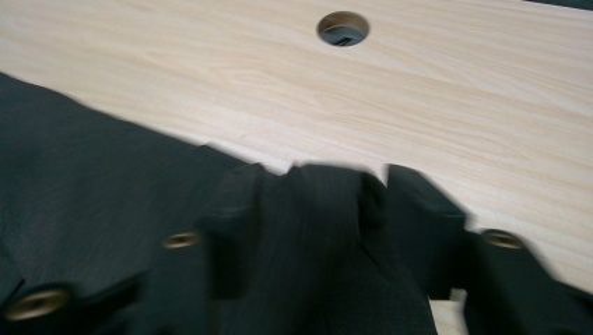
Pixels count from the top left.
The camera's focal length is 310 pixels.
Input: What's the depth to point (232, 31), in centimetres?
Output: Looks like 29.9 centimetres.
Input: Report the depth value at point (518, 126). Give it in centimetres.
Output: Depth: 22.5 centimetres.
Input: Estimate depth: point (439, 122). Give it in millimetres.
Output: Depth: 232 millimetres.
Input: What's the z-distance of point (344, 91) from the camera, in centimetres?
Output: It's roughly 25.4 centimetres from the lens.
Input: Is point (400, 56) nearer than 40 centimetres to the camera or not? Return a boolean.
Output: True
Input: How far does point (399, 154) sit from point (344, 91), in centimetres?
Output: That's roughly 7.1 centimetres.
